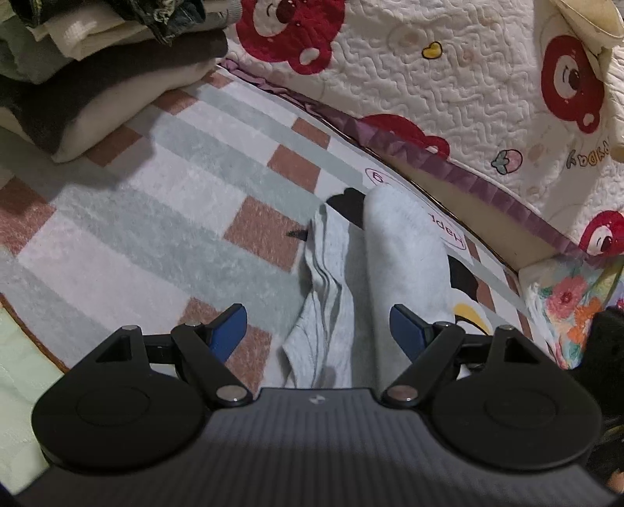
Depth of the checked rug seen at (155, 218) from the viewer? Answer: 8.5 in
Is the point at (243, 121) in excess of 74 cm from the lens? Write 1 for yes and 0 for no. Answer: 0
